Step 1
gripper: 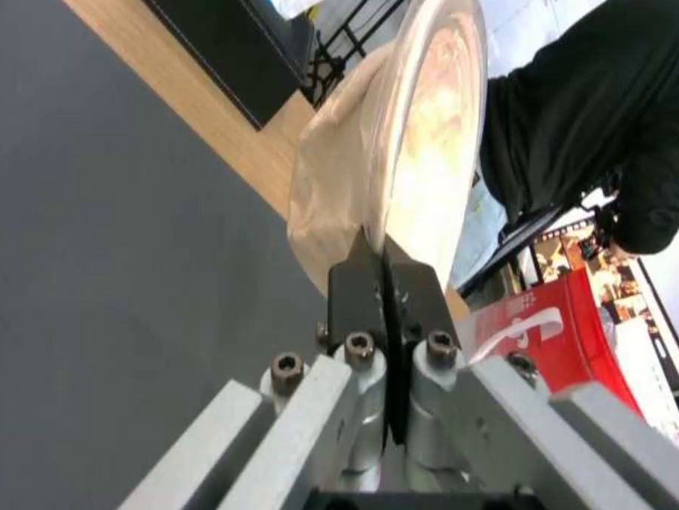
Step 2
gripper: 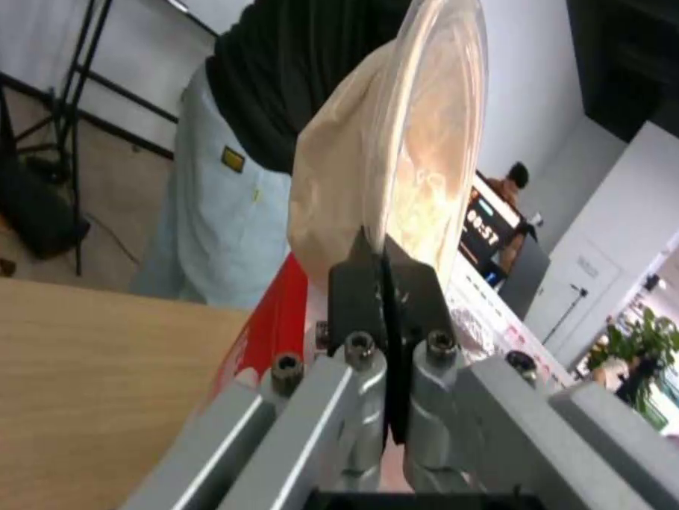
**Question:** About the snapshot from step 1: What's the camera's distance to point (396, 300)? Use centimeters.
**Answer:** about 11cm

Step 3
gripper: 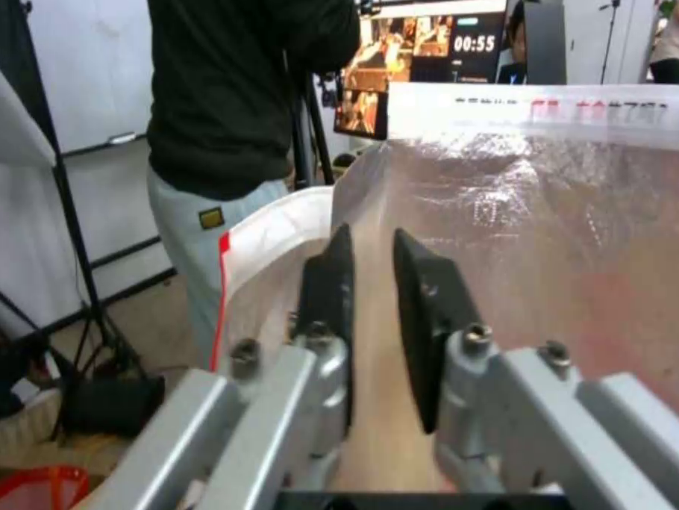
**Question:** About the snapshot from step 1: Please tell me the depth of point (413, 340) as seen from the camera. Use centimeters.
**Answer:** about 10cm

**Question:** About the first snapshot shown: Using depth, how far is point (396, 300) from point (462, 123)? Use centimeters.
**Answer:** about 14cm

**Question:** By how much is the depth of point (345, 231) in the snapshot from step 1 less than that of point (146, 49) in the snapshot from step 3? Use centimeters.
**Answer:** 194cm

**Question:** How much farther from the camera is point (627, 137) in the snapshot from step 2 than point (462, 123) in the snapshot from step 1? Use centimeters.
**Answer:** 444cm

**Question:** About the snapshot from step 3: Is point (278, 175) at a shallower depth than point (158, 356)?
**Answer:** yes

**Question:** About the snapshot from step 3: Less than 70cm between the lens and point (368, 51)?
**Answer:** no

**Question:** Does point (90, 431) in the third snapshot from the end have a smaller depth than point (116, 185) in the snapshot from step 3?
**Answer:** yes

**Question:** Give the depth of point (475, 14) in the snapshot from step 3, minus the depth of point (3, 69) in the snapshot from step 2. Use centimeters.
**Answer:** -89cm

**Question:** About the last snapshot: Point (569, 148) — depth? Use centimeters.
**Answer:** about 31cm

